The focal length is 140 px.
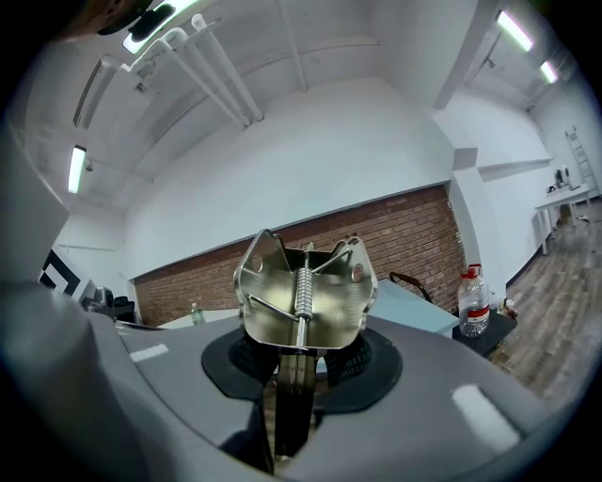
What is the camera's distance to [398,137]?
1014 millimetres

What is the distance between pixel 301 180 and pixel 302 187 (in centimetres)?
7.3

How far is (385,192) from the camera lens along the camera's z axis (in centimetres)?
101.4

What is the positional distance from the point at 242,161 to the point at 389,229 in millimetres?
1596

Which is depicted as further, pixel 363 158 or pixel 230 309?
pixel 230 309

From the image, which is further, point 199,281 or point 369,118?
point 199,281

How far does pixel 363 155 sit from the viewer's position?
1.074 m

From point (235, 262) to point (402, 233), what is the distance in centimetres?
161.8

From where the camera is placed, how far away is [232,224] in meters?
1.283

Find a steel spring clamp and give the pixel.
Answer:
(302, 292)

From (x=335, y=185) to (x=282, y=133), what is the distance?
2.716ft

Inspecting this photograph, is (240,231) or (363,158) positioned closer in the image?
(363,158)

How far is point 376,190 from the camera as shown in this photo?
103.0 centimetres

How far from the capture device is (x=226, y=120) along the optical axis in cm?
147.3

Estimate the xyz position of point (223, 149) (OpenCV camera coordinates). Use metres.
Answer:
(-0.955, -1.087, 1.428)

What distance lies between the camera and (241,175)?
131.9 cm

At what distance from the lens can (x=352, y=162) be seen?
42.98 inches

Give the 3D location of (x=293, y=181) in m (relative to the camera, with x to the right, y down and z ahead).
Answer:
(-0.078, -0.503, 1.190)
